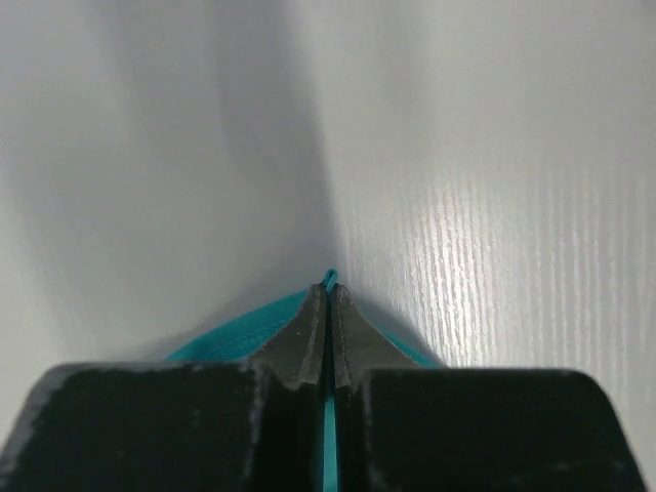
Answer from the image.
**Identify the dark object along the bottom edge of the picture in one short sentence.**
It is a gripper with two black fingers.

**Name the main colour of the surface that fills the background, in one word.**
Grey

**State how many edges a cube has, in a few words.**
Twelve edges

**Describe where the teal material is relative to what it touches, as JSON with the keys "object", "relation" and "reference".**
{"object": "teal material", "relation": "between", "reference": "gripper fingers"}

**What's the depth of pixel 561,40 in this frame, in centimeters?**
16.1 centimeters

